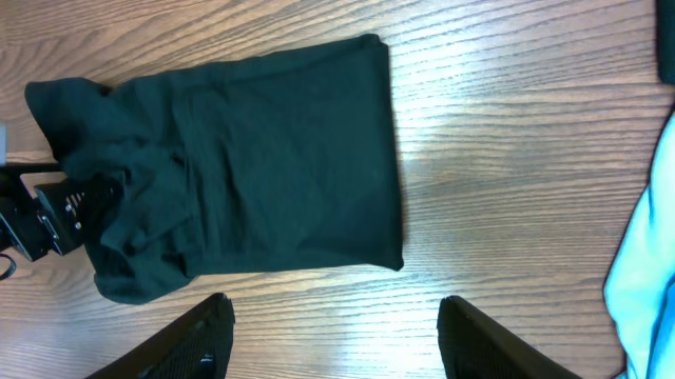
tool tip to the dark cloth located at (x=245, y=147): 0.279 meters
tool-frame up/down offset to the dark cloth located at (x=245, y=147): 0.036 meters down
